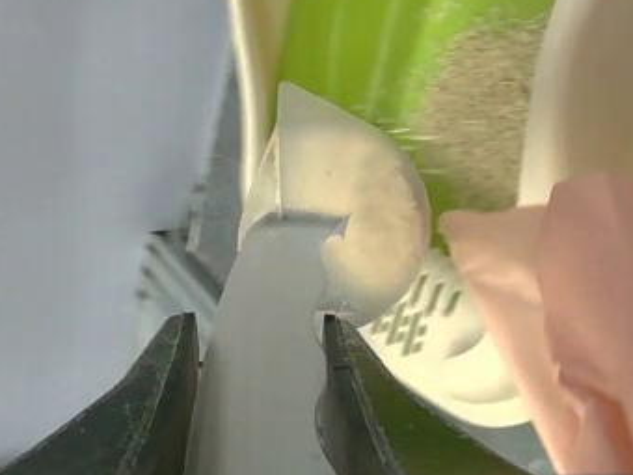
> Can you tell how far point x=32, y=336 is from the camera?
83.6 cm
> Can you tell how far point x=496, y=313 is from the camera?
21.0 cm
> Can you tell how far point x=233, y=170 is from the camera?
73.2 cm
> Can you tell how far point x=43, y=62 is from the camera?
69.9 cm
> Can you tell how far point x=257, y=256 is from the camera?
17.6 cm
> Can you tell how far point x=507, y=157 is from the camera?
47.5 cm
